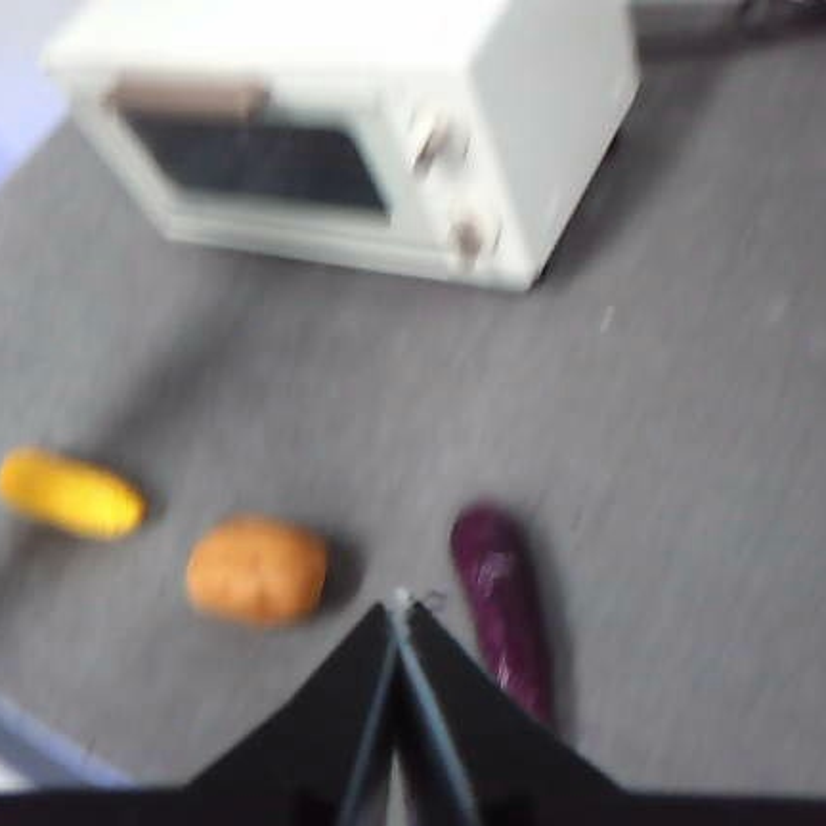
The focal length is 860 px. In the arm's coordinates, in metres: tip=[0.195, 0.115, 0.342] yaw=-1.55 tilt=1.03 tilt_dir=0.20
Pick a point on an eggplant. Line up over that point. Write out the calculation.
Eggplant: pixel (505, 608)
Where the gripper would land: below the picture
Offset right in the picture ≈ -0.028 m
Offset up in the picture ≈ 0.148 m
Picture right, in the arm's axes = (cos(yaw), sin(yaw)) = (cos(-1.55), sin(-1.55)) = (0.021, -1.000)
Picture up, in the arm's axes = (-sin(yaw), cos(yaw)) = (1.000, 0.021)
Move = offset right · picture right + offset up · picture up = -0.028 · (0.021, -1.000) + 0.148 · (1.000, 0.021) = (0.147, 0.031) m
Goal = tip + move = (0.195, 0.115) + (0.147, 0.031) = (0.342, 0.146) m
Distance to move = √(0.147² + 0.031²) = 0.150 m
Lined up to begin with (within 0.02 m)? 0.150 ≥ 0.02, so no
